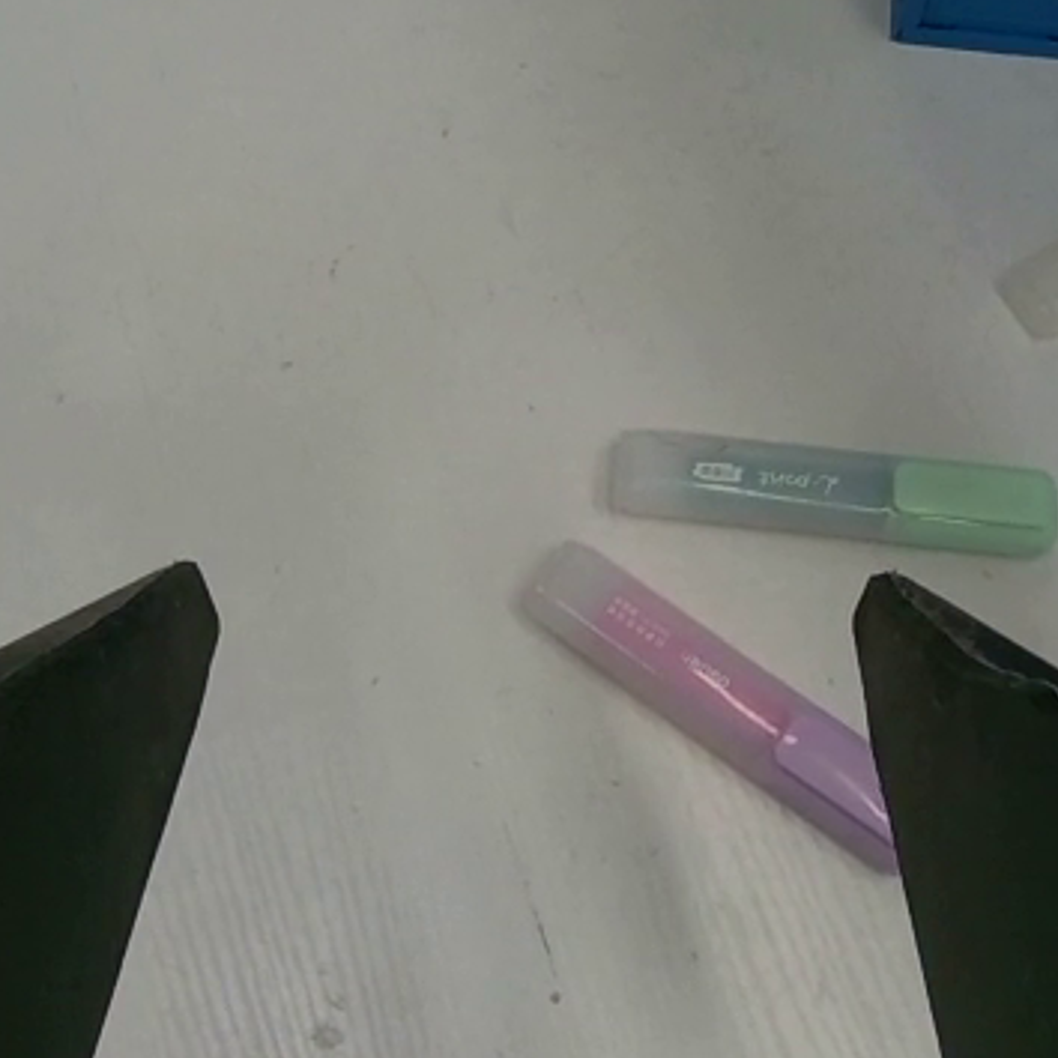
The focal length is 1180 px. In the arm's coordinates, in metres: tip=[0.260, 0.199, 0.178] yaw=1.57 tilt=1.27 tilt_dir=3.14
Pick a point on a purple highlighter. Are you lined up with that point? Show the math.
Purple highlighter: pixel (670, 661)
Where the gripper would land if it went straight down: (548, 770)
Gap right in the picture ≈ 0.030 m
Gap up in the picture ≈ 0.026 m
Picture right, in the arm's axes = (cos(yaw), sin(yaw)) = (cos(1.57), sin(1.57)) = (0.001, 1.000)
Picture up, in the arm's axes = (-sin(yaw), cos(yaw)) = (-1.000, 0.001)
Move = gap right * picture right + gap up * picture up = 0.030 * (0.001, 1.000) + 0.026 * (-1.000, 0.001) = (-0.026, 0.030) m
New position = tip + move = (0.260, 0.199) + (-0.026, 0.030) = (0.234, 0.229) m
Length of the move = sqrt((-0.026)^2 + 0.030^2) = 0.040 m
Lined up (within 0.02 m)? 0.040 >= 0.02, so no
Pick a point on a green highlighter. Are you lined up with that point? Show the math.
Green highlighter: pixel (661, 476)
Where the gripper would land if it went straight down: (548, 770)
Gap right in the picture ≈ 0.029 m
Gap up in the picture ≈ 0.076 m
Picture right, in the arm's axes = (cos(yaw), sin(yaw)) = (cos(1.57), sin(1.57)) = (0.001, 1.000)
Picture up, in the arm's axes = (-sin(yaw), cos(yaw)) = (-1.000, 0.001)
Move = gap right * picture right + gap up * picture up = 0.029 * (0.001, 1.000) + 0.076 * (-1.000, 0.001) = (-0.076, 0.029) m
New position = tip + move = (0.260, 0.199) + (-0.076, 0.029) = (0.184, 0.228) m
Length of the move = sqrt((-0.076)^2 + 0.029^2) = 0.081 m
Lined up (within 0.02 m)? 0.081 >= 0.02, so no
